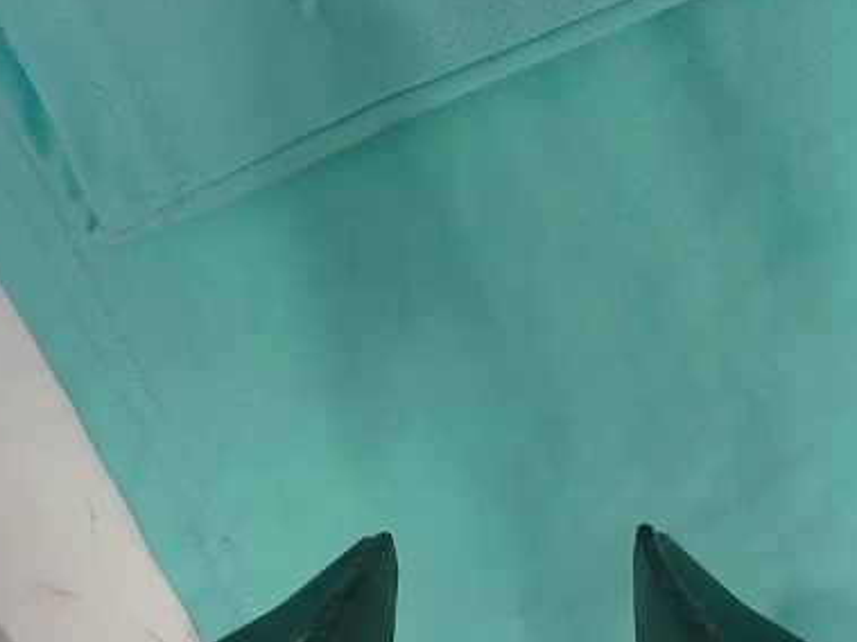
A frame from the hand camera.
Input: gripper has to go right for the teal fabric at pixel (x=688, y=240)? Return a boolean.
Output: True
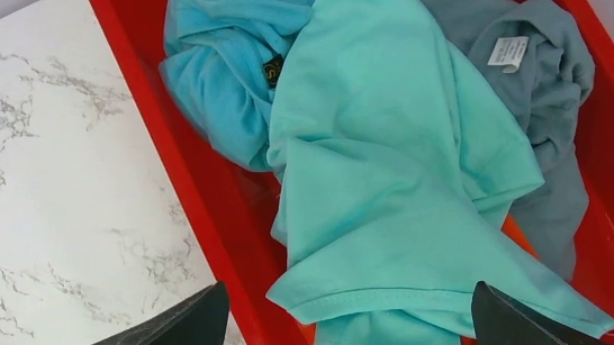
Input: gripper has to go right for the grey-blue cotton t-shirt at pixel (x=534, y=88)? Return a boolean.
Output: True
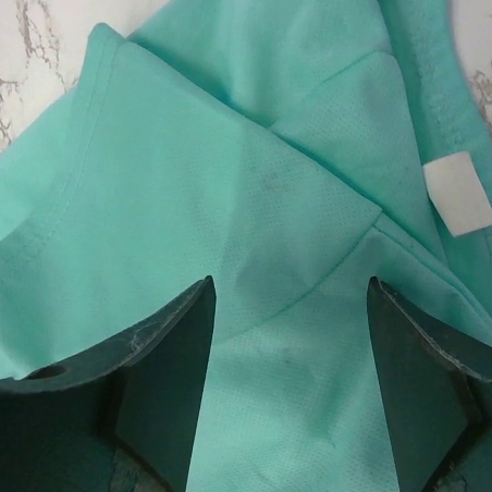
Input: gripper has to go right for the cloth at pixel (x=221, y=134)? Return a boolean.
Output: False
